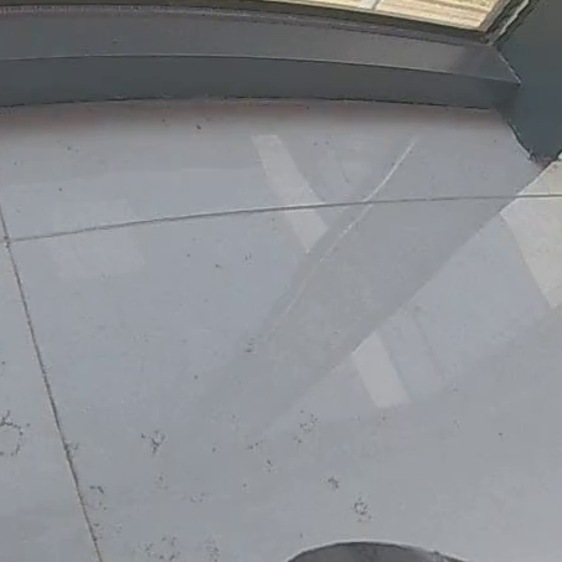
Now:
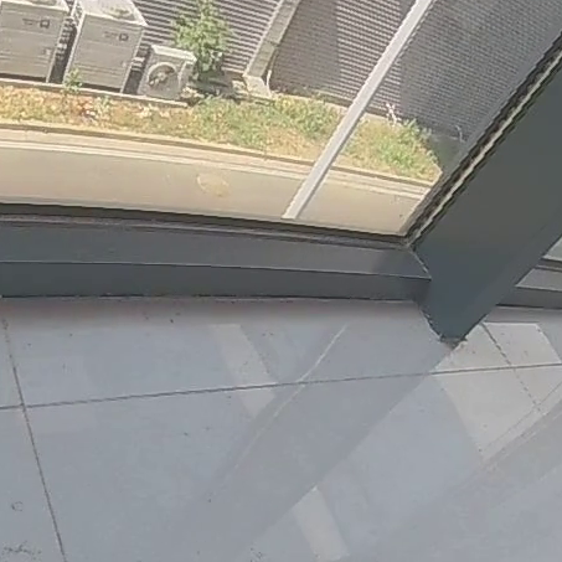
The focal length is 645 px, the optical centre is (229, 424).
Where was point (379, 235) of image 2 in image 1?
[455, 28]
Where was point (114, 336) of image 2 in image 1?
[125, 149]
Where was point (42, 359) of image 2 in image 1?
[32, 180]
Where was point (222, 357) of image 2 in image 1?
[263, 172]
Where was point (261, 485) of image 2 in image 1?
[313, 330]
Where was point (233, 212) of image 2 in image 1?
out of view
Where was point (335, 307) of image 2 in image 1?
[402, 114]
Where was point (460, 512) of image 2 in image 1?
[554, 366]
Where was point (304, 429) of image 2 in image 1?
[367, 260]
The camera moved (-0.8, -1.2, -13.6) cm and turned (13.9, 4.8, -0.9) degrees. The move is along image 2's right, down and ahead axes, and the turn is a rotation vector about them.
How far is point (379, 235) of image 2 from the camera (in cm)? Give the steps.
Same point in image 1: (455, 28)
Lens distortion: too large to triangulate
Depth ≈ 96.8 cm
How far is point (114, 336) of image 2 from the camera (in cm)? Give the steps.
Same point in image 1: (125, 149)
Lens distortion: too large to triangulate
Depth ≈ 70.6 cm
